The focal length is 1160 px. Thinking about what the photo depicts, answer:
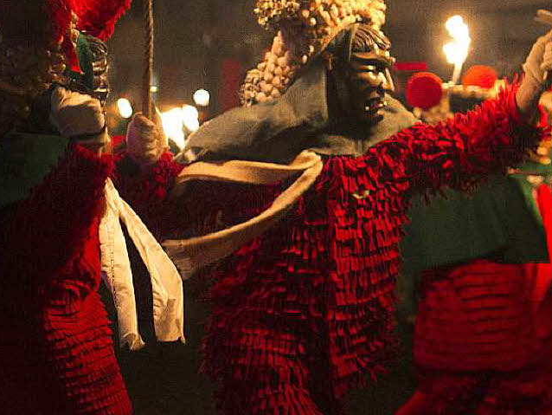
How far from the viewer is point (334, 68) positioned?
3.55 metres

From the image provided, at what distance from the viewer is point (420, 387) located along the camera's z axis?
15.7ft

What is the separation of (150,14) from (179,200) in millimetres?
640

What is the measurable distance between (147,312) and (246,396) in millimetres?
454

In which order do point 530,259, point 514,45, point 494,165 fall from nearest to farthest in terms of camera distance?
point 494,165 < point 530,259 < point 514,45

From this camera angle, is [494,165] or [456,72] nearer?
[494,165]

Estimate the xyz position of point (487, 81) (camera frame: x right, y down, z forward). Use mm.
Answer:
(978, -584, 5335)

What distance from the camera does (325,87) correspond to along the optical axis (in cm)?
355

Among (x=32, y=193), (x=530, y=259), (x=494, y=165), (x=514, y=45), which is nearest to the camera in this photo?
(x=32, y=193)

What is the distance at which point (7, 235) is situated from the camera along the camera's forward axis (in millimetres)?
2945

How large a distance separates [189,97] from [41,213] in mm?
20917

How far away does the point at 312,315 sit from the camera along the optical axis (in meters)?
3.38

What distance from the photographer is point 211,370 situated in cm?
349

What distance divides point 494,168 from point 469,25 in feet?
30.0

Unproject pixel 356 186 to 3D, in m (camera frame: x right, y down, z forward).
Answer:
(0.24, -0.06, 3.44)

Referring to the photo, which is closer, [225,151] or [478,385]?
[225,151]

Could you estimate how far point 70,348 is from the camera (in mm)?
3057

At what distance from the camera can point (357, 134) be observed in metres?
3.59

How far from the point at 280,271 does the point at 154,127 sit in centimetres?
56

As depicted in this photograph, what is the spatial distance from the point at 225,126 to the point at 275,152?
17cm

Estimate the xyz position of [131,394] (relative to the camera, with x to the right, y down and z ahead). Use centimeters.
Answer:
(-92, 119, 740)

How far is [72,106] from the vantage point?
2.92 metres

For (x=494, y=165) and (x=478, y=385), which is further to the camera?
(x=478, y=385)
